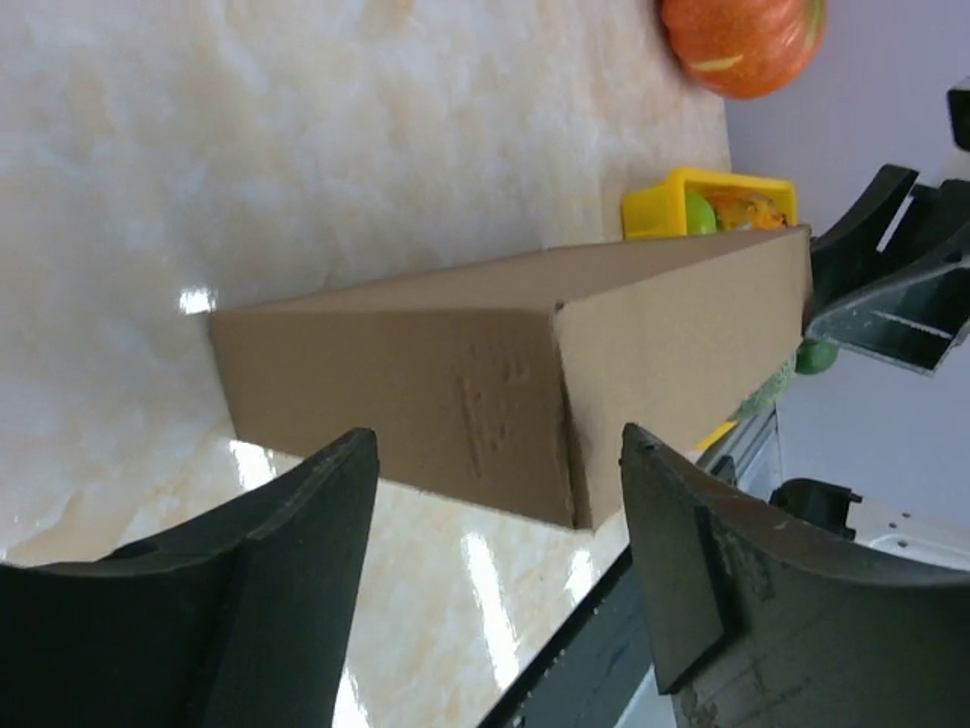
how far till the fingertips are even with the yellow tray near (655, 213) 34.8 cm
what's the forward distance to the box near (496, 375) from the fingertips along the tool axis 1.7 cm
Should the end effector go left or right so it's aligned with the yellow tray near (655, 213)? Right
